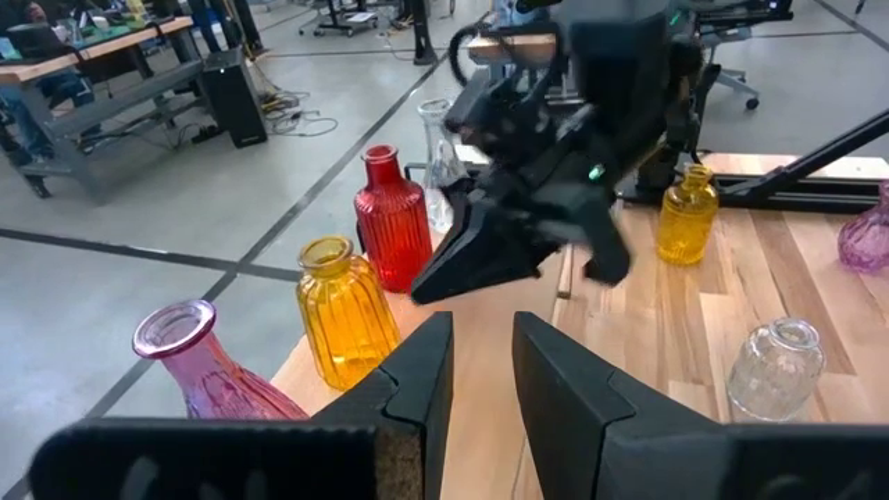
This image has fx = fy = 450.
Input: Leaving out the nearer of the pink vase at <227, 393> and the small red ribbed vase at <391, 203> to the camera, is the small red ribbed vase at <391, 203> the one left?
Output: Yes.
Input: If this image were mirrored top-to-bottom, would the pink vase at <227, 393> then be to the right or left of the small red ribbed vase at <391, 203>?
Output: Left.
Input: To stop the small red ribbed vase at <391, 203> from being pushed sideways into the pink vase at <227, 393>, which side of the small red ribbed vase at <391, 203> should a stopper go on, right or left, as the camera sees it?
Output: Left.
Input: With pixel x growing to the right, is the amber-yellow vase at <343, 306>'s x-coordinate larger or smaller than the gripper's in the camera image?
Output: Smaller.
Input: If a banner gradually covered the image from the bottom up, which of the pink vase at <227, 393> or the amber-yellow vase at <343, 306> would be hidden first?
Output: The pink vase.
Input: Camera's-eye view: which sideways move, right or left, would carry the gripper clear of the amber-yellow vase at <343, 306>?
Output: Right.
